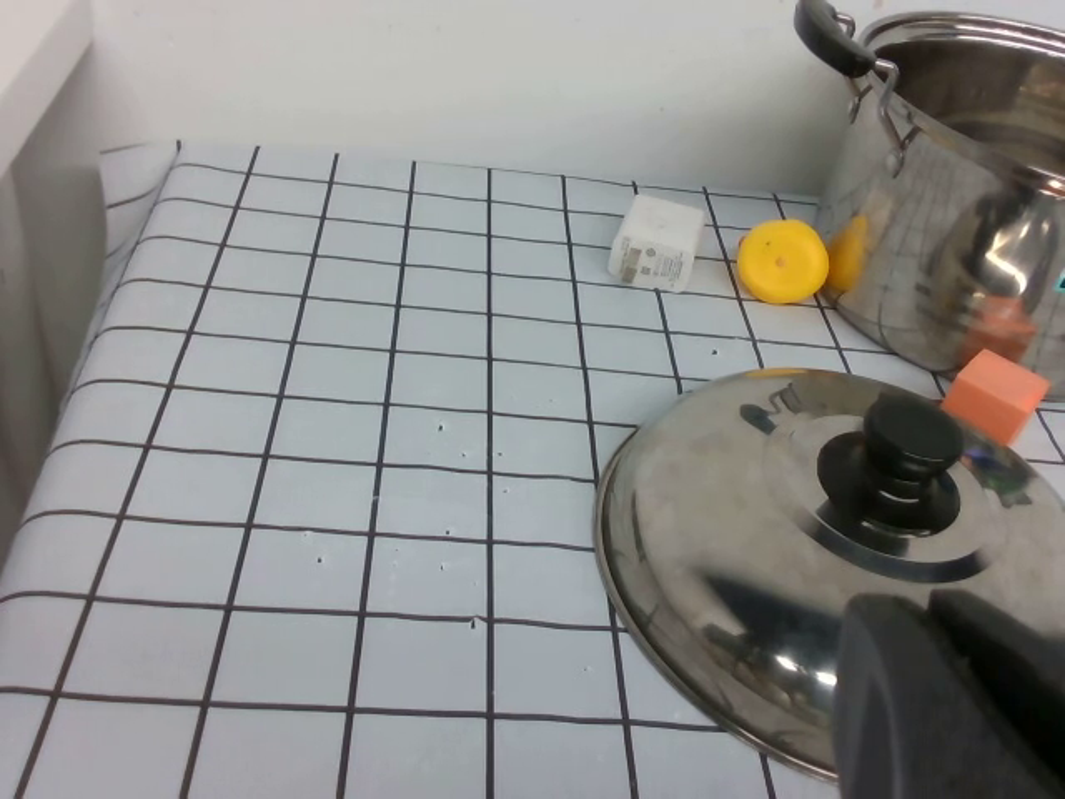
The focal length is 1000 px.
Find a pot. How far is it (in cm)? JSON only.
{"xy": [941, 212], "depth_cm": 48.3}
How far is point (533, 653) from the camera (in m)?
0.359
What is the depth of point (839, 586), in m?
0.349
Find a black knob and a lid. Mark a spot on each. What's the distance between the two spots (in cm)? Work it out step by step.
Black knob: at (916, 441), depth ≈ 36.0 cm
Lid: at (789, 491), depth ≈ 37.8 cm
Offset across the image ≈ 4.4 cm
Depth offset = 37.8 - 36.0 = 1.8 cm
Distance = √(offset across the image² + depth offset²) = √(4.4² + 1.8²) = 4.8 cm
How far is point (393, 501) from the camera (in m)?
0.405
